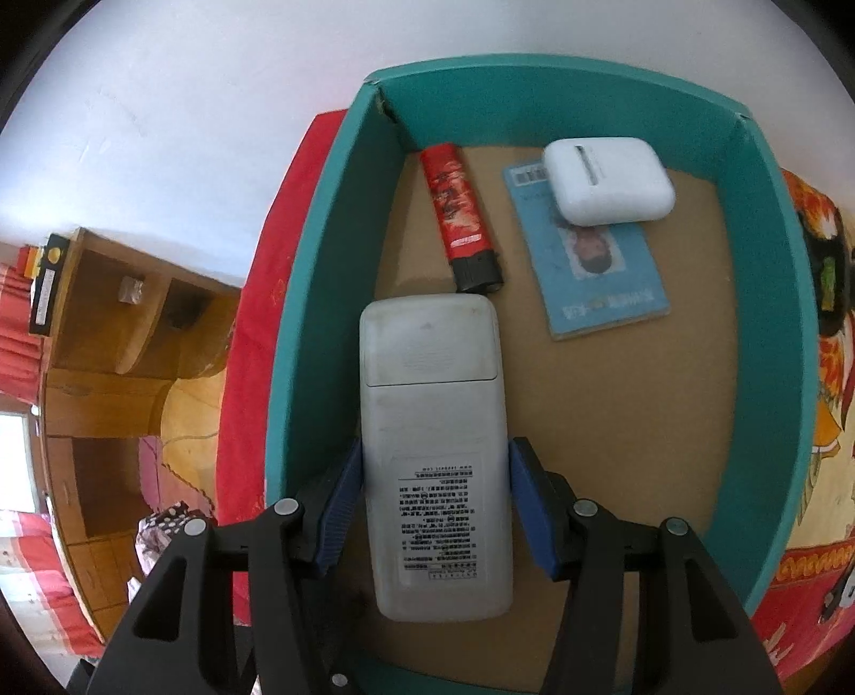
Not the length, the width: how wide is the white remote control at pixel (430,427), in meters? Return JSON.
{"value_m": 0.049}
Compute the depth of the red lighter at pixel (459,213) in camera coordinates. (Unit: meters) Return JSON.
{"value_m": 0.128}
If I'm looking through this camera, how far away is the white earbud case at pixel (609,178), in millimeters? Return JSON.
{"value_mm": 101}
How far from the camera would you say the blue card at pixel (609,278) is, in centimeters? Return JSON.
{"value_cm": 11.8}
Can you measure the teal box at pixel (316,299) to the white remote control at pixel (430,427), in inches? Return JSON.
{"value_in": 2.3}
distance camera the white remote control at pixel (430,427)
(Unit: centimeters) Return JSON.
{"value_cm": 10.7}
